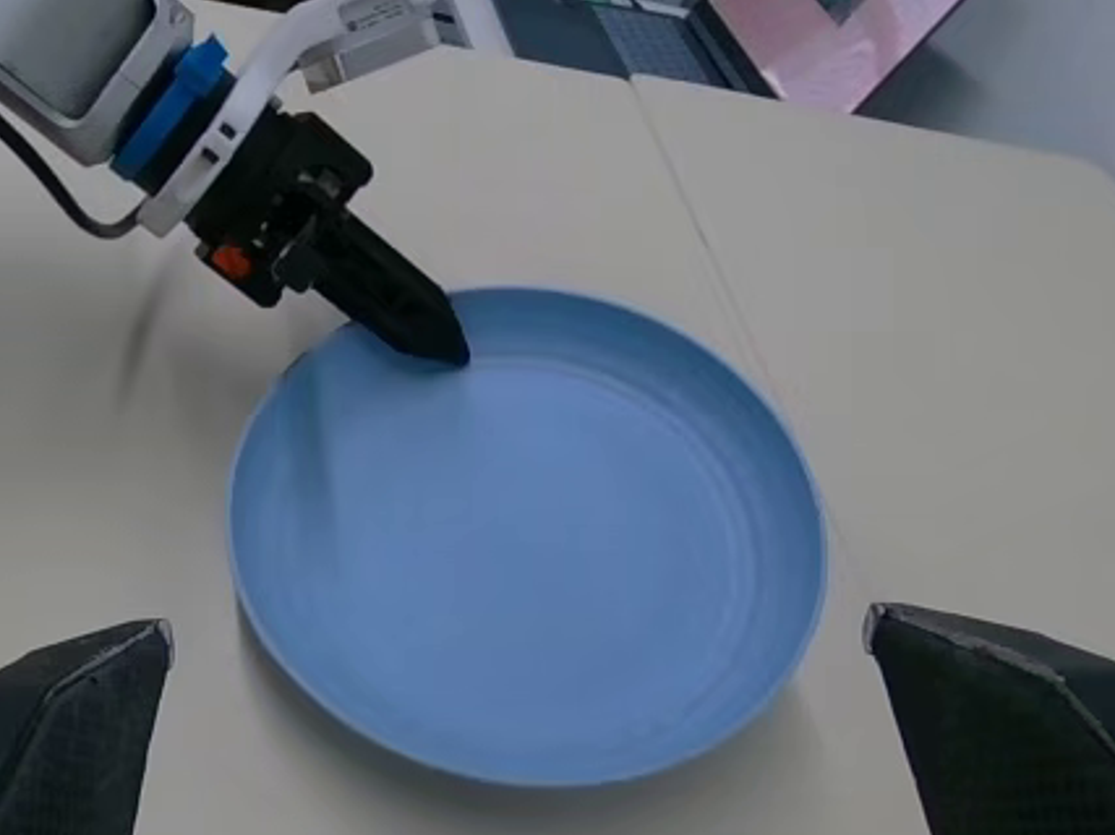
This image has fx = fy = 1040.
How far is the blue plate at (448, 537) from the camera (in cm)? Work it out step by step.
Actual size ≈ 19.9 cm
Endpoints: (231, 537), (821, 537)
Size in pixels = 821 − 231 = 590 px
Depth = focal length × actual size / size in pixels = 1040 × 19.9 / 590 = 35.1 cm
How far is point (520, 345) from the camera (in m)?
0.420
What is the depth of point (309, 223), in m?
0.340
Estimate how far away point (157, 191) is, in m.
0.324
